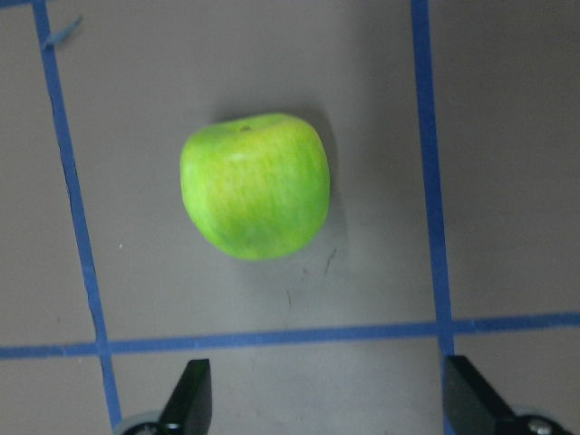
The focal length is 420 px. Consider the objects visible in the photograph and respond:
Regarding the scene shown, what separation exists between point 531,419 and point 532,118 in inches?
7.84

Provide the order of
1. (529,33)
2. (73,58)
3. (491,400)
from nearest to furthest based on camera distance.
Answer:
(491,400) < (529,33) < (73,58)

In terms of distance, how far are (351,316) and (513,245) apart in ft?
0.37

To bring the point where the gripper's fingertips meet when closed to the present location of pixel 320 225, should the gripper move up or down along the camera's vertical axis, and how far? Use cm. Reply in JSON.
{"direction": "up", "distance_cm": 5.4}

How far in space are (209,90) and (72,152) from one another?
4.06 inches

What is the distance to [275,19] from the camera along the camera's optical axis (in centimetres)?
25.4

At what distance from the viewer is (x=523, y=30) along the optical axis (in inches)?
9.48

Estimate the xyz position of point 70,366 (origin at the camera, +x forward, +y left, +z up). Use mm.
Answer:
(310, 164, -109)

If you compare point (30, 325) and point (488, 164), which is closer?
point (488, 164)

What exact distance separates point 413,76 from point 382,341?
170 mm

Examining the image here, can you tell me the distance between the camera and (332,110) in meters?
0.26

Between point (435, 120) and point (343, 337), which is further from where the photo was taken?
point (343, 337)

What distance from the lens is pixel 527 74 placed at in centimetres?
24.5

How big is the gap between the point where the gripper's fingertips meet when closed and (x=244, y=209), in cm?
8.0

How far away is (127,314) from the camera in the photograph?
29.7cm

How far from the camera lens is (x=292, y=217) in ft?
0.67

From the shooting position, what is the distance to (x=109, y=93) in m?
0.27

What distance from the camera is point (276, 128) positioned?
0.665 ft

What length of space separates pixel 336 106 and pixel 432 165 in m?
0.07

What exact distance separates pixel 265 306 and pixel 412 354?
10.4 cm

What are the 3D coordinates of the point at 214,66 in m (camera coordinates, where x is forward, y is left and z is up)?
(0.262, 0.049, 0.095)

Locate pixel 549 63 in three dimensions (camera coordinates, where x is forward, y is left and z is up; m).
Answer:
(0.242, -0.149, 0.090)

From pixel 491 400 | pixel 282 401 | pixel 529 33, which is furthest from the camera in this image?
pixel 282 401

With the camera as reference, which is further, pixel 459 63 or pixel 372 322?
pixel 372 322

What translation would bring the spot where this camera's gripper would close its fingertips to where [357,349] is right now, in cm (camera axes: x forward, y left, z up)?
(12.4, -3.2, -3.1)

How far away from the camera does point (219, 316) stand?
29.0cm

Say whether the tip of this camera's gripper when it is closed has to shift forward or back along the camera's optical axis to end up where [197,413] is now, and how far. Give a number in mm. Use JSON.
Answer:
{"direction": "back", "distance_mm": 35}
